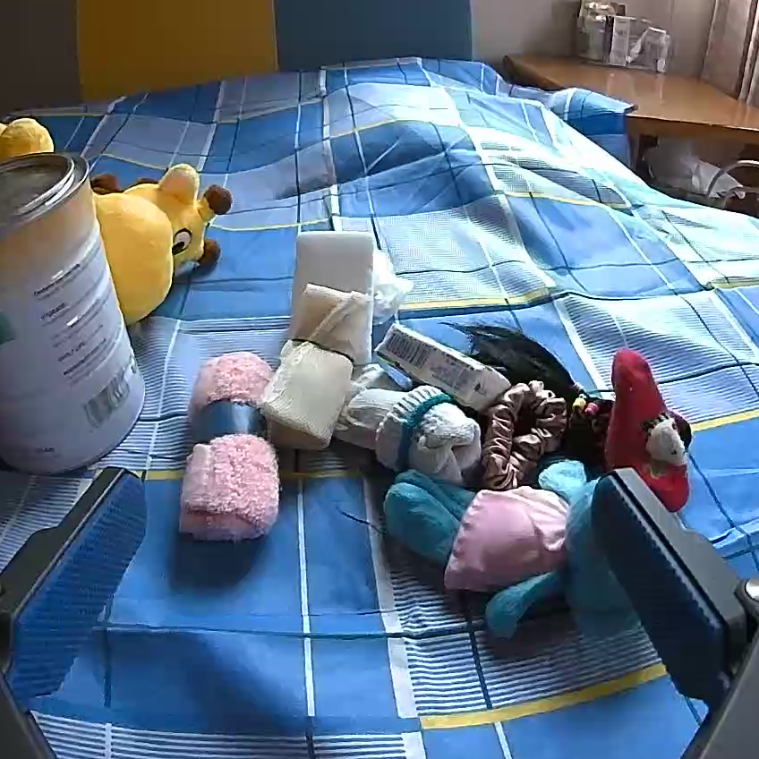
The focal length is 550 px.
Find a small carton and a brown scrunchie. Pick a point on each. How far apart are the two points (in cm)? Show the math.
Small carton: at (442, 364), depth ≈ 31.7 cm
Brown scrunchie: at (518, 431), depth ≈ 31.5 cm
Difference in the image plane ≈ 6.2 cm
Depth difference = 31.7 - 31.5 = 0.2 cm
Straight-line distance = √(difference in the image plane² + depth difference²) = √(6.2² + 0.2²) = 6.2 cm
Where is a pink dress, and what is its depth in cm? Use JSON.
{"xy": [505, 534], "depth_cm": 24.0}
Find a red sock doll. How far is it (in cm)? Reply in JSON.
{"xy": [648, 427], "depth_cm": 26.8}
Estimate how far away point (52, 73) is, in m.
0.848
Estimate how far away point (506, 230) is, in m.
0.526
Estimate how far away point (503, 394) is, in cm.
32.5
